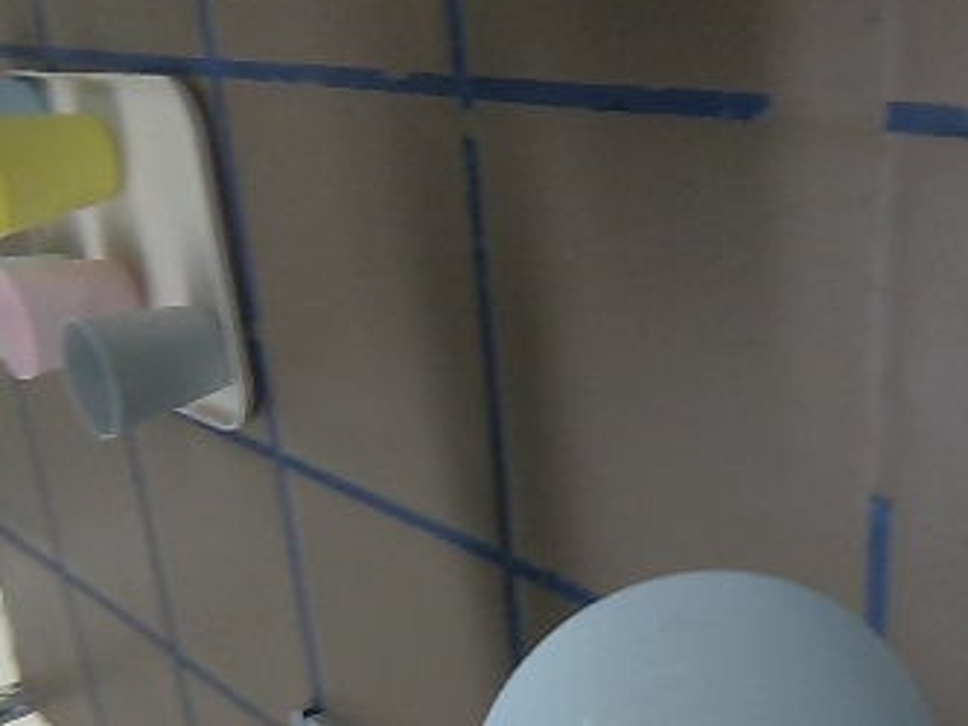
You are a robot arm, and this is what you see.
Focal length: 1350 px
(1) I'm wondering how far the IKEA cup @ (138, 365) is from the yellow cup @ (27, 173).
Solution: 13.9 centimetres
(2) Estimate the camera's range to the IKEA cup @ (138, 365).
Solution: 82.5 centimetres
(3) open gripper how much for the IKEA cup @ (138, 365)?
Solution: 6.2 centimetres
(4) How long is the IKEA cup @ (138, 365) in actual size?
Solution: 9.5 centimetres
